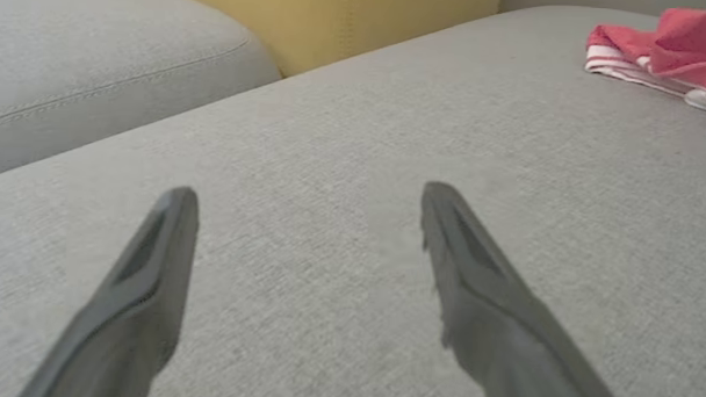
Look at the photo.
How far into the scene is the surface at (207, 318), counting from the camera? around 193 mm
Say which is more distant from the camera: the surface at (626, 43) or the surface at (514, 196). the surface at (626, 43)
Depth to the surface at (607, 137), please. around 315 mm
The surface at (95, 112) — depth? around 456 mm
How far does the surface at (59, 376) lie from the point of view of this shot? around 66 mm
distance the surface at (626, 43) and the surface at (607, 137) around 112 mm
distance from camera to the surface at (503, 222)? around 244 mm
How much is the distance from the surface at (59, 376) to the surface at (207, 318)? around 129 mm
